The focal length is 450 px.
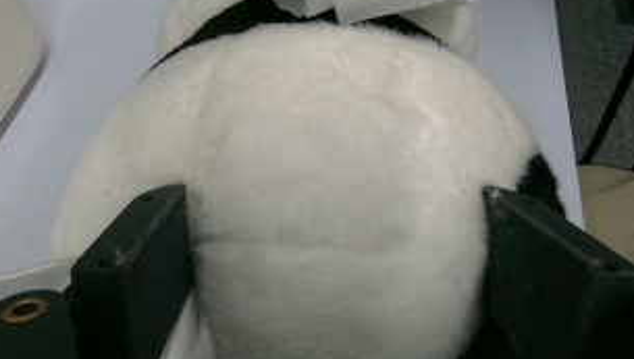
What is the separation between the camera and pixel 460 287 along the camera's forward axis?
0.094 metres

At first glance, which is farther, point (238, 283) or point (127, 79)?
point (127, 79)

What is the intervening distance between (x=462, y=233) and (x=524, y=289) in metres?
0.016

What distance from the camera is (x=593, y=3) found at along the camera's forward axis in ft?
4.222

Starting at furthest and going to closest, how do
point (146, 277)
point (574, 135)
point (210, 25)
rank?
point (574, 135)
point (210, 25)
point (146, 277)

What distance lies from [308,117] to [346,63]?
20mm

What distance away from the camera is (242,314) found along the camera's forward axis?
0.090 metres

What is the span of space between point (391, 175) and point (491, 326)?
0.041 m

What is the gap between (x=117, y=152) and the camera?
0.371 ft

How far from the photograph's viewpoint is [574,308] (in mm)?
71

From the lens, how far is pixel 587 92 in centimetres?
113.3

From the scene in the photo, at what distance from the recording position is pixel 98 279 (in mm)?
65

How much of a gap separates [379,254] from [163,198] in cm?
5.1

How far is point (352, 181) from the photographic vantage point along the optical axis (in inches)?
4.44

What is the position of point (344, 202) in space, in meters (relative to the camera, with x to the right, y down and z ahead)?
(0.006, 0.006, 0.112)

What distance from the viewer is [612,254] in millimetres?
71

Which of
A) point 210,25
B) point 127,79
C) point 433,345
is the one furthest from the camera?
point 127,79

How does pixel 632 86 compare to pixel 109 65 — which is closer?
pixel 109 65

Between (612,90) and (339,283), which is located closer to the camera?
(339,283)

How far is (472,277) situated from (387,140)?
0.040m

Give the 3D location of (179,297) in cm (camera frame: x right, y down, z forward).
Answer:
(-2.7, 2.4, 8.8)

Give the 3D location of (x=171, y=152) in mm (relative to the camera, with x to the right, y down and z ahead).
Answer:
(-34, -6, 103)

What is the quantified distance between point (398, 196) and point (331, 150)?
20 millimetres
